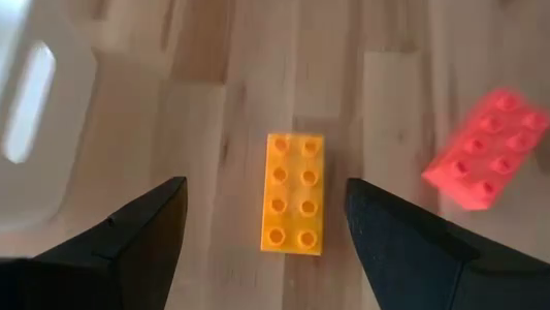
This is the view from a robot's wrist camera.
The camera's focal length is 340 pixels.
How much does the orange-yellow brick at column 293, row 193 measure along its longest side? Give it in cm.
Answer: 6.3 centimetres.
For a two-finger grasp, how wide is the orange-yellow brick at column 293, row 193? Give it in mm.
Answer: 31 millimetres.
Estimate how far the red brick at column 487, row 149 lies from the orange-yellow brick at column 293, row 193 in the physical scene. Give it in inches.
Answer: 4.1 inches.
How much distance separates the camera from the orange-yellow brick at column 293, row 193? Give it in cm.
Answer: 17.7 centimetres.
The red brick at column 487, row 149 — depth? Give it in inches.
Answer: 6.9 inches.
